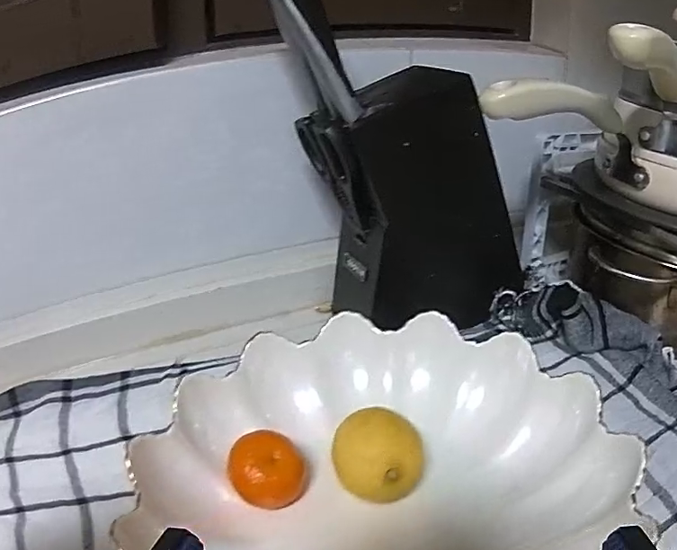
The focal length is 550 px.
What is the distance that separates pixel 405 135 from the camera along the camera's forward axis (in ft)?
1.313

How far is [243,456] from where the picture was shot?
1.022 feet

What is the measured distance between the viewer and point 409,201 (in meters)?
0.422

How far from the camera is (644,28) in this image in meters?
0.282

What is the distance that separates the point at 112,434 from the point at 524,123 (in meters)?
0.458

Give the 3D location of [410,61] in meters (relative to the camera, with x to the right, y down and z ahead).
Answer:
(0.063, -0.207, 0.504)

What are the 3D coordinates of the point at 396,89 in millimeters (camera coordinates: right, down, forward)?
(42, -148, 421)

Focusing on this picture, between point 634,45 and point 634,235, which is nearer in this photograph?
point 634,45

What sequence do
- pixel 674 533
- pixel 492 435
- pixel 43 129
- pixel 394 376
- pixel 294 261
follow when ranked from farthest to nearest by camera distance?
pixel 294 261, pixel 43 129, pixel 394 376, pixel 492 435, pixel 674 533

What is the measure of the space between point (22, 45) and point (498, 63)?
457mm

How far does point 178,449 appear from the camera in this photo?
31.6 cm

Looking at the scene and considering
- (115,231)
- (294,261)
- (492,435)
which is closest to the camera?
(492,435)

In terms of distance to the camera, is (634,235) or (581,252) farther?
(581,252)

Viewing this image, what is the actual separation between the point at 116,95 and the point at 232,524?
35.0 centimetres

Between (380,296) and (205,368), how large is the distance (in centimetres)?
15.8

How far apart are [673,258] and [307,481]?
34.5 centimetres

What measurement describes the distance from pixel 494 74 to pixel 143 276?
1.309 feet

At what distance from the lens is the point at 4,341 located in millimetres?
461

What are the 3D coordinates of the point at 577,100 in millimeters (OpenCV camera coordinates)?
(172, -138, 375)

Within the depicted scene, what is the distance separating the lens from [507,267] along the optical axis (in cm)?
48.7

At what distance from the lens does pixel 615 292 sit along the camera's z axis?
45.0cm

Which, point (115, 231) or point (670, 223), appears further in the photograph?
point (115, 231)

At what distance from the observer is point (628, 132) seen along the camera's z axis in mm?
429
